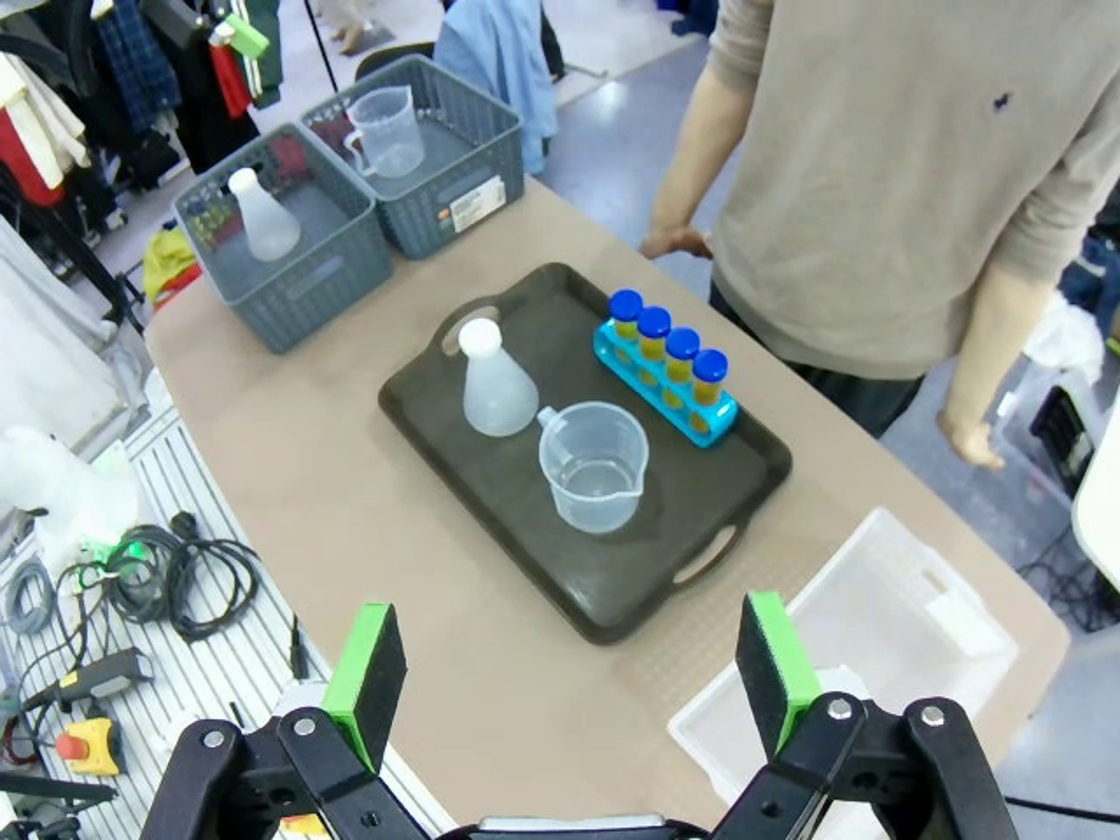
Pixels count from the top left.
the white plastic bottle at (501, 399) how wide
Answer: about 67 mm
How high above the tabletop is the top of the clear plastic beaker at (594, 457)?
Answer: about 120 mm
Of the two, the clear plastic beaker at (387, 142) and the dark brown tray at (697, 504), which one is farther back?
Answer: the clear plastic beaker
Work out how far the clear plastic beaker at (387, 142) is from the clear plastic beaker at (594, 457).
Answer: about 568 mm
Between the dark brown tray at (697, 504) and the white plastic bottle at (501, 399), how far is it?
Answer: about 229 mm
